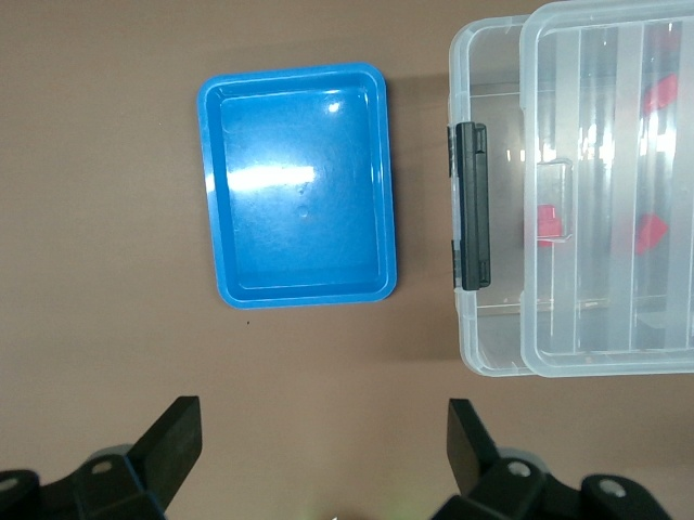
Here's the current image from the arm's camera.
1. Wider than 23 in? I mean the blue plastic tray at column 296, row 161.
No
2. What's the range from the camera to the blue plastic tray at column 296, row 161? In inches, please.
~24.2 in
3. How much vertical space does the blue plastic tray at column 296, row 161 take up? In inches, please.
~1.1 in
